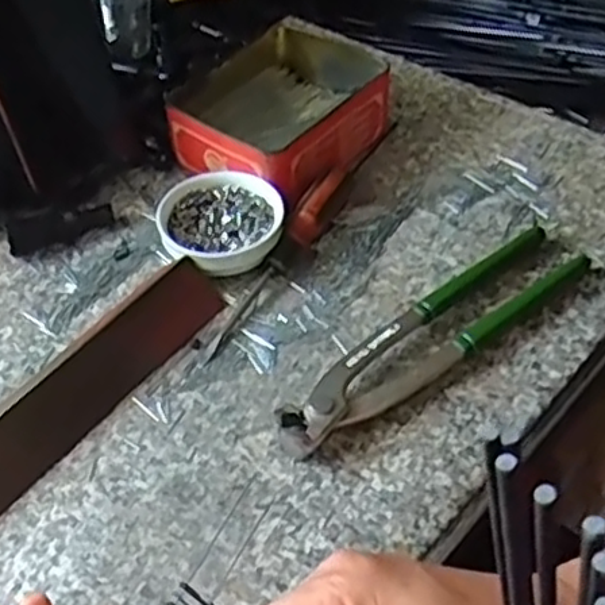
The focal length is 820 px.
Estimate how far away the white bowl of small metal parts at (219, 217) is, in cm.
48.0
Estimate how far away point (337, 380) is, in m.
0.407
